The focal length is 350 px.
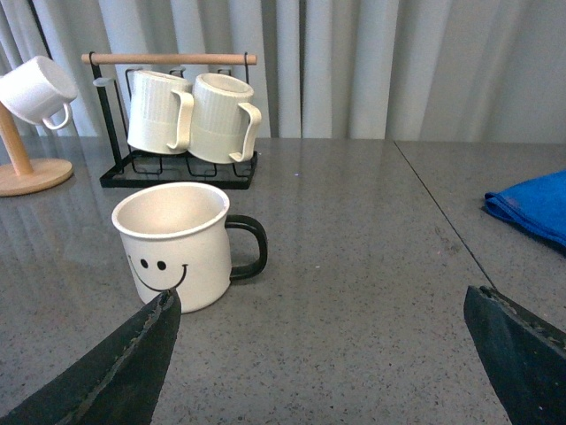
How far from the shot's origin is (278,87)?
706mm

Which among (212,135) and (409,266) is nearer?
(409,266)

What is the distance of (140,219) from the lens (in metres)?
0.32

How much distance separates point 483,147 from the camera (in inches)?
27.57

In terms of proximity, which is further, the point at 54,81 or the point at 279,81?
the point at 279,81

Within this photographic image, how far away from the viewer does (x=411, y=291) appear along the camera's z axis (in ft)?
1.08

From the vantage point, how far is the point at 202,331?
289 millimetres

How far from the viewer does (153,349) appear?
0.08 metres

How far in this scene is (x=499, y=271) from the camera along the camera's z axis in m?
0.36

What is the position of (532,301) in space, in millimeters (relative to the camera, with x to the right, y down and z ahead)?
(229, 78, 320)

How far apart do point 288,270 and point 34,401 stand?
0.987 ft

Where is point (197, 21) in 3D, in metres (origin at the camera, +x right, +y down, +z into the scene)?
(-0.154, -0.350, 0.627)

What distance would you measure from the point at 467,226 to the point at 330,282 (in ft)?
0.69

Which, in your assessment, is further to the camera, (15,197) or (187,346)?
(15,197)

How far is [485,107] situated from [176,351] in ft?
2.45

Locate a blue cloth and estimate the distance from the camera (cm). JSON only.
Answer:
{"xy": [531, 208], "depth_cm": 42.2}

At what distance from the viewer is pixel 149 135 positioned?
46.2cm

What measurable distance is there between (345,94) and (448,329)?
1.788ft

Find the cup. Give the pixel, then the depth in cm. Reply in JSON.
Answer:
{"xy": [178, 243], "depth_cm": 26.5}
